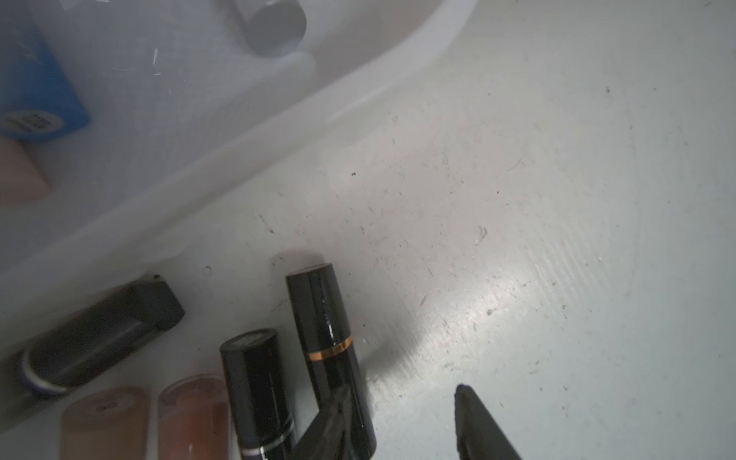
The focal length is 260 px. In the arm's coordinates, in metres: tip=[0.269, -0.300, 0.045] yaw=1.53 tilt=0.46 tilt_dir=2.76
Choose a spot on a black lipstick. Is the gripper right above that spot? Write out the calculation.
Black lipstick: pixel (331, 350)
Going straight down, the gripper lands at: (380, 355)
Gap right in the picture ≈ -0.021 m
Gap up in the picture ≈ 0.011 m
Picture right, in the arm's axes = (cos(yaw), sin(yaw)) = (cos(1.53), sin(1.53)) = (0.041, 0.999)
Picture up, in the arm's axes = (-sin(yaw), cos(yaw)) = (-0.999, 0.041)
Move = gap right * picture right + gap up * picture up = -0.021 * (0.041, 0.999) + 0.011 * (-0.999, 0.041) = (-0.012, -0.021) m
Goal = tip + move = (0.269, -0.300) + (-0.012, -0.021) = (0.257, -0.321) m
Length of the move = sqrt((-0.012)^2 + (-0.021)^2) = 0.024 m
Lined up (within 0.02 m)? 0.024 >= 0.02, so no
